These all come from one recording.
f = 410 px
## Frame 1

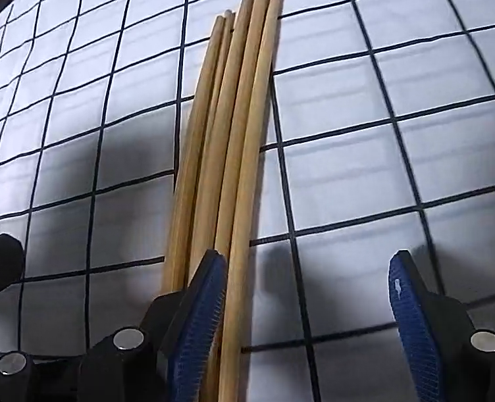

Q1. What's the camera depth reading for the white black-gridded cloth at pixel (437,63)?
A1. 15.4 centimeters

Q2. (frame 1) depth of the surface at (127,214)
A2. 17.7 centimeters

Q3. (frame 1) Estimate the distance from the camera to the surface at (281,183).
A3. 15.7 centimeters

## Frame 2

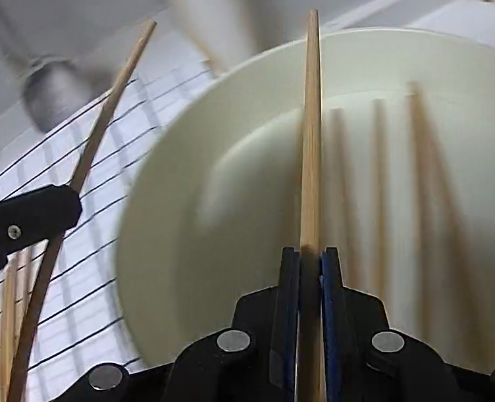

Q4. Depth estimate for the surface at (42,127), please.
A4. 47.7 centimeters

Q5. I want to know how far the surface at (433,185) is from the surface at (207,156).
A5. 17.2 centimeters

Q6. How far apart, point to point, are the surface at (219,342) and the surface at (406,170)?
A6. 22.2 centimeters

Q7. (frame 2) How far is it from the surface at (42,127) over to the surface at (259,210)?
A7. 35.1 centimeters

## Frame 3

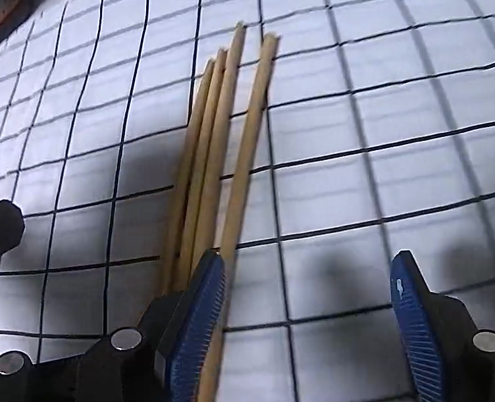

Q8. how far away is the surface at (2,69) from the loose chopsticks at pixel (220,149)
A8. 28.5 centimeters

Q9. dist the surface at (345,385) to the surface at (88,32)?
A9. 32.9 centimeters

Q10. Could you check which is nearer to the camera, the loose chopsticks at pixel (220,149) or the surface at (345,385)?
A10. the surface at (345,385)

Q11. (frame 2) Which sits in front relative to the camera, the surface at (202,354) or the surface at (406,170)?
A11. the surface at (202,354)

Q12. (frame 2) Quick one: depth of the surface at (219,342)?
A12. 8.0 centimeters

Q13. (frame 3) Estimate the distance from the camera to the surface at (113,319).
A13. 19.3 centimeters

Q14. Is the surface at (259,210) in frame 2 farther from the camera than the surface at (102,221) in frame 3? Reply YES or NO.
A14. YES

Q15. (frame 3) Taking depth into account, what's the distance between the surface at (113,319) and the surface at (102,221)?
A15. 5.8 centimeters

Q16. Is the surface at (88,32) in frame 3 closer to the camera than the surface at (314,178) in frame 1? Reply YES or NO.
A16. NO

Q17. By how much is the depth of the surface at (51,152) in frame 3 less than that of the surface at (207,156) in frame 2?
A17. 5.5 centimeters

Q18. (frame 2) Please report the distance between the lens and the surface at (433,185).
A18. 24.8 centimeters

